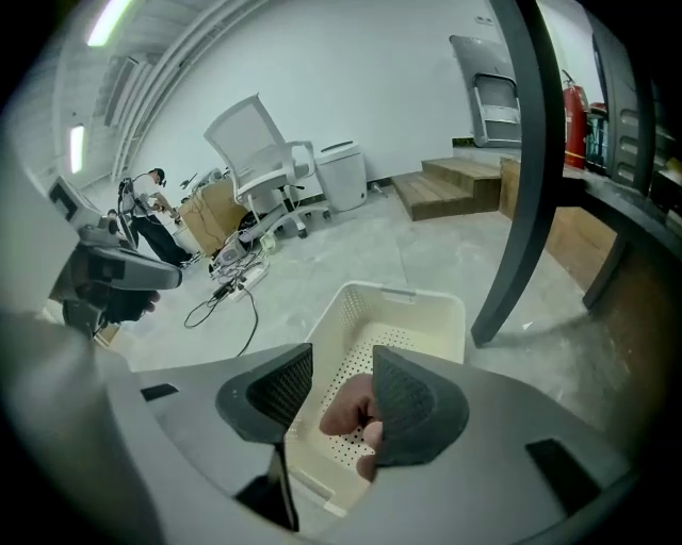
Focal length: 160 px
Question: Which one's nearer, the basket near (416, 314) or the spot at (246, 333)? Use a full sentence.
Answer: Of the two, the basket near (416, 314) and the spot at (246, 333), the one nearest the camera is the basket near (416, 314).

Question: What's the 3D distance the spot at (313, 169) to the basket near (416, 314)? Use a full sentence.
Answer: Between the spot at (313, 169) and the basket near (416, 314), the distance is 113.5 cm.

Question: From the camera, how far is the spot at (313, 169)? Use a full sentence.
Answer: From the viewpoint of this photo, the spot at (313, 169) is 104.3 cm away.

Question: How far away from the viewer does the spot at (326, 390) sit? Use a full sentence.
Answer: The depth of the spot at (326, 390) is 32.0 cm.

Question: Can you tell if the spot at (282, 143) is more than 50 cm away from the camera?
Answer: Yes

